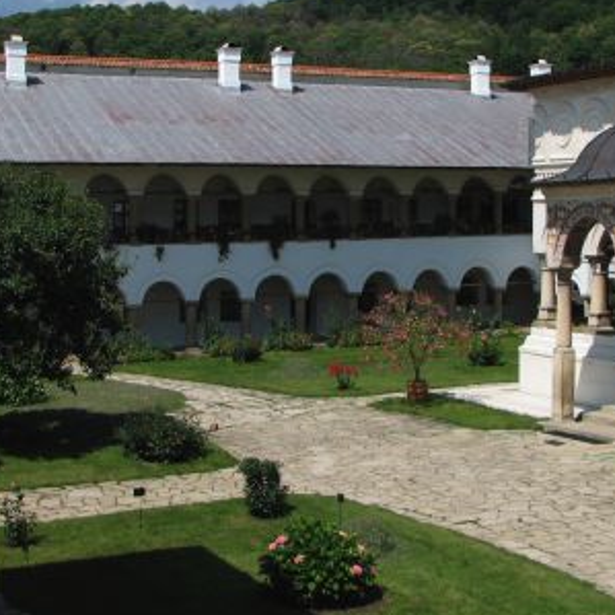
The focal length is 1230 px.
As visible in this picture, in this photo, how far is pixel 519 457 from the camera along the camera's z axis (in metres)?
17.4

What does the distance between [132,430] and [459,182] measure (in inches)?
758

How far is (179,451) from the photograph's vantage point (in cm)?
1741

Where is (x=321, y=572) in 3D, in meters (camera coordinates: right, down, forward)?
(0.13, 2.27, 10.84)

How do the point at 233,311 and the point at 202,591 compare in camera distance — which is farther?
the point at 233,311

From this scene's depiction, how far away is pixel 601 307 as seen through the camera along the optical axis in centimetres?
2138

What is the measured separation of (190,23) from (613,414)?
2145 inches

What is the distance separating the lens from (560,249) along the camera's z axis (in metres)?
19.5

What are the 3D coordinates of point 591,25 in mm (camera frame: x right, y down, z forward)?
(15348, -15201, 64950)

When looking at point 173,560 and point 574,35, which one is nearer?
point 173,560

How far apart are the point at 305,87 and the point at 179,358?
1079 centimetres

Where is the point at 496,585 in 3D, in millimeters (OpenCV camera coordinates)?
(1733, 2525, 11448)

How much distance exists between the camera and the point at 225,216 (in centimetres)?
3315

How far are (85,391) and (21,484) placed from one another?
25.5 ft

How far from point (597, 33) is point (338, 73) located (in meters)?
27.8

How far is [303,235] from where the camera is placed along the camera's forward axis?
33.0 meters

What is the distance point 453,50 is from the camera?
71.9 meters

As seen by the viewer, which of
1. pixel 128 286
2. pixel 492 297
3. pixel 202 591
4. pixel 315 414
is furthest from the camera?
pixel 492 297

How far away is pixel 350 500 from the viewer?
1526 cm

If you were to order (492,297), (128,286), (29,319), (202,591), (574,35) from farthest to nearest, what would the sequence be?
(574,35), (492,297), (128,286), (29,319), (202,591)

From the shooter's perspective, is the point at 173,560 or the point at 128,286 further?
the point at 128,286

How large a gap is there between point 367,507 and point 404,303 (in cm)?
926

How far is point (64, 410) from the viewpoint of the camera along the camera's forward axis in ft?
70.4
